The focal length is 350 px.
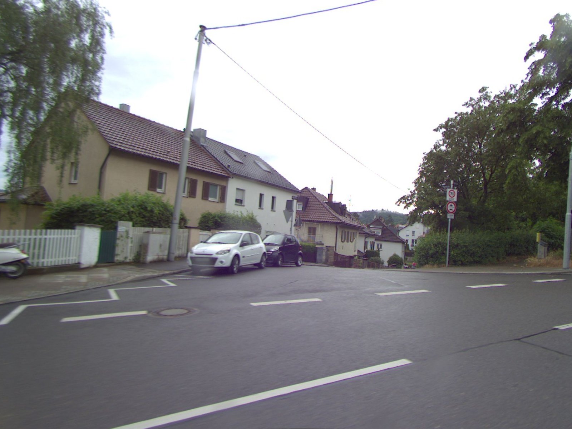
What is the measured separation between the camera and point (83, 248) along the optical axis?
1089cm

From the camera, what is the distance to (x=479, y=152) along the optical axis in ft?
64.6

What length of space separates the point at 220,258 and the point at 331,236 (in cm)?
2465

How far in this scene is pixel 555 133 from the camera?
16.2m

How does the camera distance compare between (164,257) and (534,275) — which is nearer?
(534,275)

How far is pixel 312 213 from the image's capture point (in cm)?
3633

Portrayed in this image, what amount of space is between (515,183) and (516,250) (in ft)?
15.0

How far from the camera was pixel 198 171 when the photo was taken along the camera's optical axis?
21.4 metres

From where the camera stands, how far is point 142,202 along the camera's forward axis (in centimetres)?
1351

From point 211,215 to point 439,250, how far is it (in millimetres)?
11957

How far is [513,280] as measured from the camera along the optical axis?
9.94m

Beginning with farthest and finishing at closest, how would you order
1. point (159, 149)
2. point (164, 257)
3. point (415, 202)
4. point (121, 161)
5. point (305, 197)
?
1. point (305, 197)
2. point (415, 202)
3. point (159, 149)
4. point (121, 161)
5. point (164, 257)

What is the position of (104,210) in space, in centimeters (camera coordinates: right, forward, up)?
(-633, 1267, 12)

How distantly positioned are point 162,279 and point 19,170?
21.6 ft

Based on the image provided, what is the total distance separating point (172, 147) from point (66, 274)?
41.5 feet

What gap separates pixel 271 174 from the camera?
94.5 ft

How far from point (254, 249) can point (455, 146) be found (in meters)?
13.2

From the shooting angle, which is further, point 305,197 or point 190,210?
point 305,197

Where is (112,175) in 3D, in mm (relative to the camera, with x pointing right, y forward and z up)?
(-8221, 17111, 1774)

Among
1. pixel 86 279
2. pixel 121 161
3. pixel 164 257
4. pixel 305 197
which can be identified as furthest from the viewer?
pixel 305 197

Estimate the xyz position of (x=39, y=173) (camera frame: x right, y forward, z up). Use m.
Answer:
(-7.88, 11.70, 1.27)

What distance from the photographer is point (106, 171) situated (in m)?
16.9

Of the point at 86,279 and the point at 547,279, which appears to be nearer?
the point at 86,279
